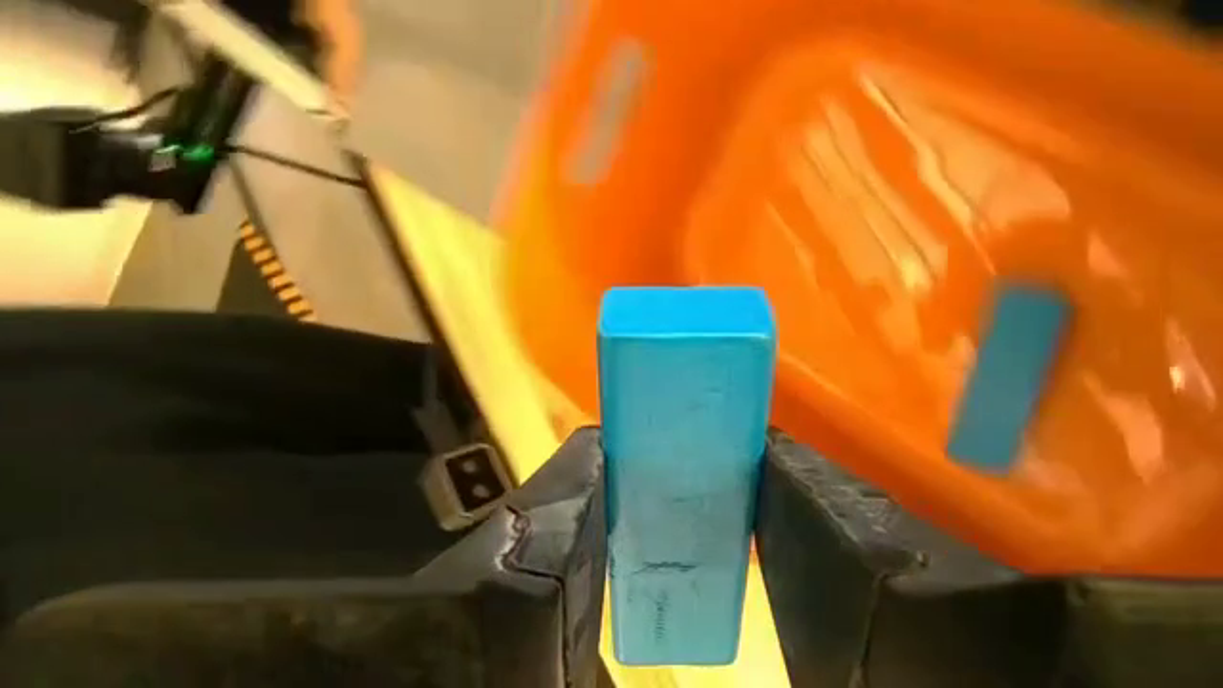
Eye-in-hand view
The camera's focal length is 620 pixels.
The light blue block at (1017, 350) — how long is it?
0.079 meters
